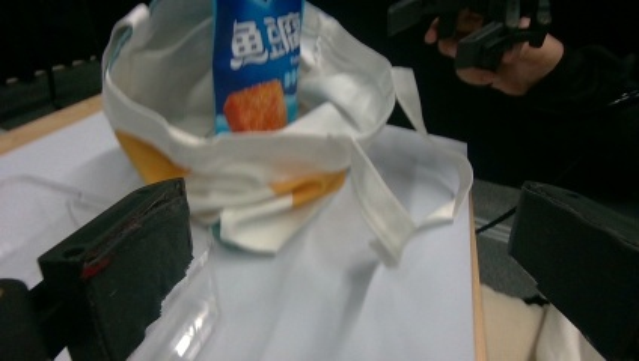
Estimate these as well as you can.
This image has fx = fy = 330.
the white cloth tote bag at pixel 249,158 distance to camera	10.0 in
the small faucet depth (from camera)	Not in frame
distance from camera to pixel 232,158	9.7 in
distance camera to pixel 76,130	16.4 in
